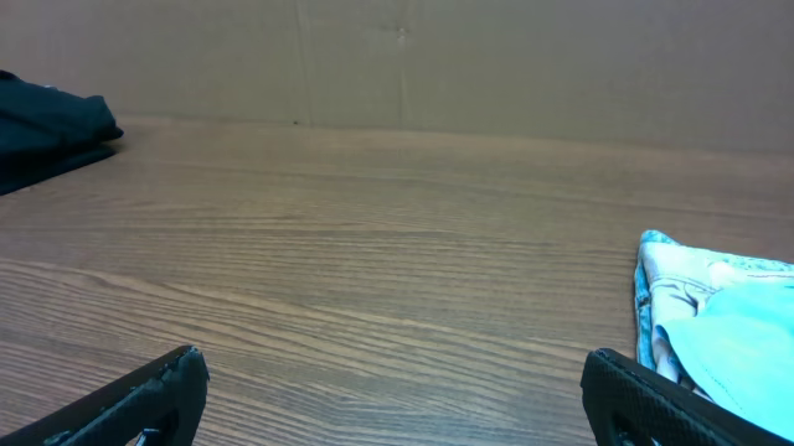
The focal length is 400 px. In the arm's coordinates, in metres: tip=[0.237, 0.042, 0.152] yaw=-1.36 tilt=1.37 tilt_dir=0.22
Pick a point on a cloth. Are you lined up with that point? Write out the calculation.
Cloth: pixel (685, 274)
Going straight down, the gripper lands: below the picture
Error right in the picture ~ 0.215 m
Error up in the picture ~ 0.165 m
Picture right, in the arm's axes = (cos(yaw), sin(yaw)) = (cos(-1.36), sin(-1.36)) = (0.209, -0.978)
Picture up, in the arm's axes = (-sin(yaw), cos(yaw)) = (0.978, 0.209)
Move = error right * picture right + error up * picture up = 0.215 * (0.209, -0.978) + 0.165 * (0.978, 0.209) = (0.206, -0.176) m
New position = tip + move = (0.237, 0.042) + (0.206, -0.176) = (0.443, -0.134) m
Length of the move = sqrt(0.206**2 + (-0.176)**2) = 0.271 m
Lined up (within 0.02 m)? 0.271 >= 0.02, so no
